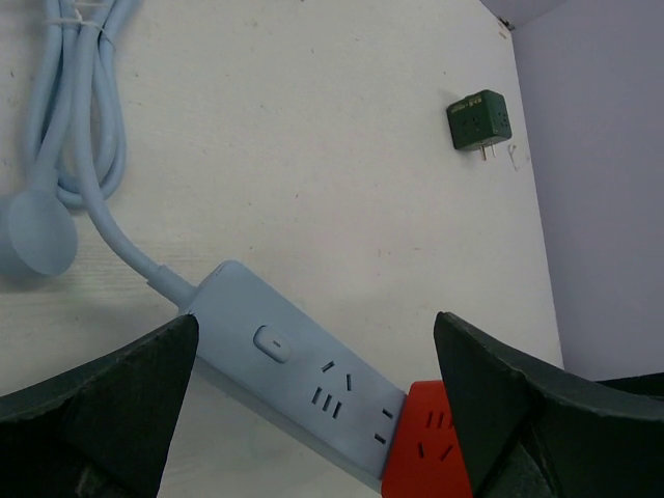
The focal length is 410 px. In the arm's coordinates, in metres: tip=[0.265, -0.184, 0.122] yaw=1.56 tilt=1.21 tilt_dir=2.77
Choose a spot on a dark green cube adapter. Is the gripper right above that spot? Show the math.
Dark green cube adapter: at (478, 118)
Where the gripper would land: (270, 322)
Error right in the picture: about 0.323 m
Error up in the picture: about 0.256 m
Picture right, in the arm's axes = (cos(yaw), sin(yaw)) = (cos(1.56), sin(1.56)) = (0.011, 1.000)
Picture up, in the arm's axes = (-sin(yaw), cos(yaw)) = (-1.000, 0.011)
Move = error right * picture right + error up * picture up = 0.323 * (0.011, 1.000) + 0.256 * (-1.000, 0.011) = (-0.252, 0.326) m
Goal = tip + move = (0.265, -0.184) + (-0.252, 0.326) = (0.013, 0.142) m
Distance to move = sqrt((-0.252)^2 + 0.326^2) = 0.412 m
Lined up (within 0.02 m)? 0.412 >= 0.02, so no
